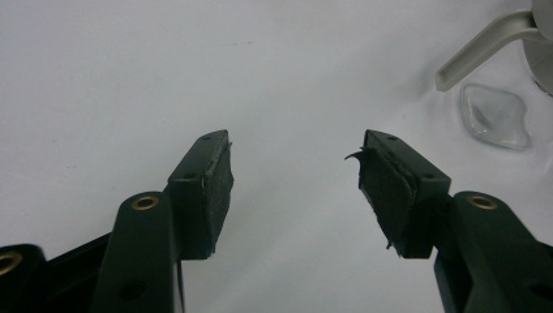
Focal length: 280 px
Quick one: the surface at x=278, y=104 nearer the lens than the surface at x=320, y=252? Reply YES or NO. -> NO.
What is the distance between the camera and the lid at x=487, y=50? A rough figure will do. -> 22 centimetres.
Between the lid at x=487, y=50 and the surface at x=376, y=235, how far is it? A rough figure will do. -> 17 centimetres.
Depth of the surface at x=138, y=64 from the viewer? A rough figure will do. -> 23 centimetres.
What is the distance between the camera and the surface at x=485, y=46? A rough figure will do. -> 21 centimetres.
